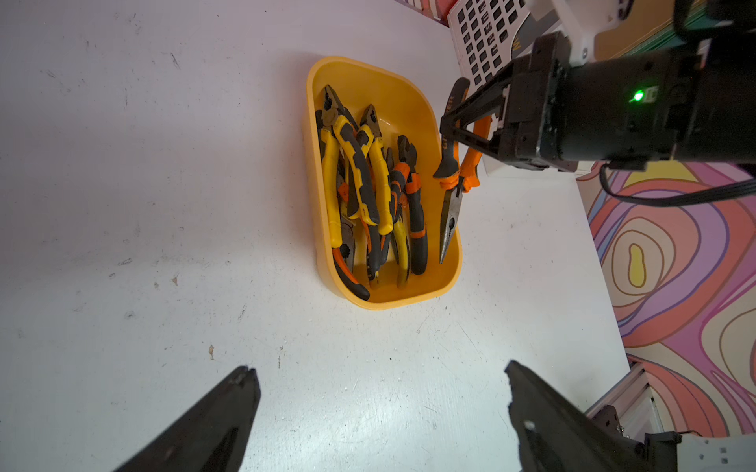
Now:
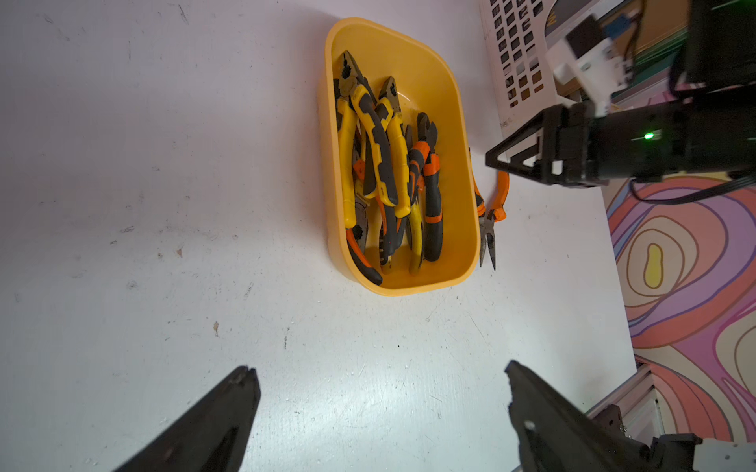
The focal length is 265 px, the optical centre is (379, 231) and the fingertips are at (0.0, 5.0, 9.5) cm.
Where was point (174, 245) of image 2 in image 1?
[169, 274]
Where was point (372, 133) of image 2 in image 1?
[353, 159]
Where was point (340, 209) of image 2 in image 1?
[325, 230]
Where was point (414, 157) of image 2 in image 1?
[396, 177]
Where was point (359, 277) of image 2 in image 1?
[346, 294]
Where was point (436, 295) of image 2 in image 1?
[425, 306]
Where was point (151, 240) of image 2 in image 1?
[147, 270]
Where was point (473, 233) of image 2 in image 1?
[455, 245]
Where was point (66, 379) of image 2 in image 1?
[66, 410]
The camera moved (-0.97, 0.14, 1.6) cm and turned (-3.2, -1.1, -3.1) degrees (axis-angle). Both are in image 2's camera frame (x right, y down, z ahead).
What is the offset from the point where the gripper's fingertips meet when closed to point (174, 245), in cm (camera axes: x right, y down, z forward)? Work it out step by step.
Same point in image 1: (169, 274)
Lens distortion: small
Corrected for the turn = (169, 274) rotated by (3.2, 1.1, 3.1) degrees = (177, 247)
Disparity in x = 177 - 174 = 3 px, too small to triangulate
Depth ≈ 20.6 cm
Right of the camera = (x - centre x) · depth / focal length = (174 - 379) · 20.6 / 265 = -15.9 cm
Down from the camera = (y - centre y) · depth / focal length = (245 - 231) · 20.6 / 265 = 1.1 cm
From the fingertips = (right, down, depth) - fingertips = (-15.9, 1.1, 20.6) - (0.0, 5.0, 9.5) = (-15.9, -3.9, 11.1) cm
Between the fingers? no
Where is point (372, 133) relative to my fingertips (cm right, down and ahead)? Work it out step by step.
Same point in image 1: (353, 159)
Lens distortion: small
Corrected for the turn = (353, 159) rotated by (3.2, 1.1, 3.1) degrees = (362, 142)
Disparity in x = 362 - 372 = -10 px
Pixels from centre = 362 - 379 = -17 px
Depth = (focal length · move right - pixels from centre · move ahead) / disparity = (265 · (-0.97) - (-17) · 1.6) / (-10) = (-257.05 - (-27.2)) / (-10) = -229.85 / (-10) = 23.0 cm
Right of the camera ≈ -0.6 cm
Down from the camera ≈ -8.1 cm
From the fingertips = (right, down, depth) - fingertips = (-0.6, -8.1, 23.0) - (0.0, 5.0, 9.5) = (-0.6, -13.1, 13.5) cm
Between the fingers? no
